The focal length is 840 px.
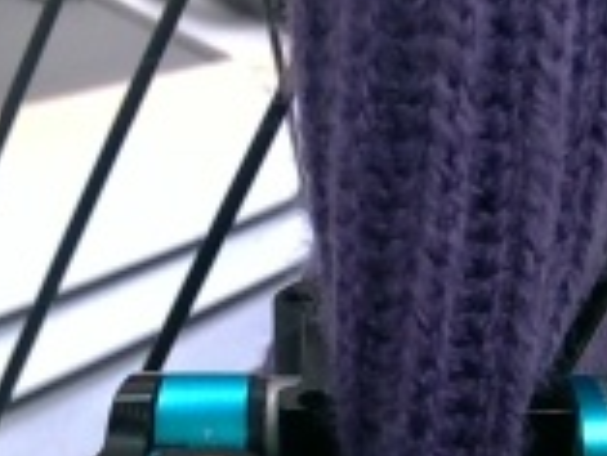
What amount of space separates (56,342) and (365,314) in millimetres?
188

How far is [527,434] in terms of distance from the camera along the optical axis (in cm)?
8.3

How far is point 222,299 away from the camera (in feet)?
0.911

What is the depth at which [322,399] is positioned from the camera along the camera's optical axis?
8.7 centimetres

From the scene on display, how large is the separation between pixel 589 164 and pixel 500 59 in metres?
0.015

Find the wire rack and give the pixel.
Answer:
[48, 253]

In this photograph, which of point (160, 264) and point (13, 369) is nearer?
point (13, 369)

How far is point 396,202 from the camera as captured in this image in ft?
0.235

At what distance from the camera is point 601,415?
0.272 ft

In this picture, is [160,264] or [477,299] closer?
[477,299]

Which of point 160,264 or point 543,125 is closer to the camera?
point 543,125

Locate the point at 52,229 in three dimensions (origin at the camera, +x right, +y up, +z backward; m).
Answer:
(-0.088, -0.001, -0.297)

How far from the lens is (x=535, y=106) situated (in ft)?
0.222

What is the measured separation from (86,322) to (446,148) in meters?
0.206

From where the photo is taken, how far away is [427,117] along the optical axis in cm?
6.8

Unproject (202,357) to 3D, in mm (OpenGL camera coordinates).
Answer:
(-30, -39, -252)

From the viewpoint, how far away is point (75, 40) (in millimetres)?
2256
